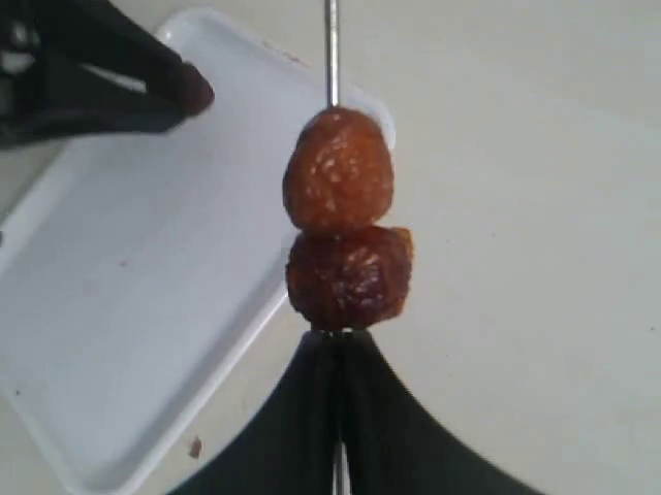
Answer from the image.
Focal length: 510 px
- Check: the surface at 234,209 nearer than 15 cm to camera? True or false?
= false
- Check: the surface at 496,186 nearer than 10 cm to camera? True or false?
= false
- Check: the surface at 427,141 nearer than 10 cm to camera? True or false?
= false
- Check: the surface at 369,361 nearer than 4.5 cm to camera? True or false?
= false
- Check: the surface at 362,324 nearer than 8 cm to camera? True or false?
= false
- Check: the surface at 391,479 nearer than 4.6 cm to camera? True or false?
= false
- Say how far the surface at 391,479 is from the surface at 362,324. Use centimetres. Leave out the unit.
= 4.2
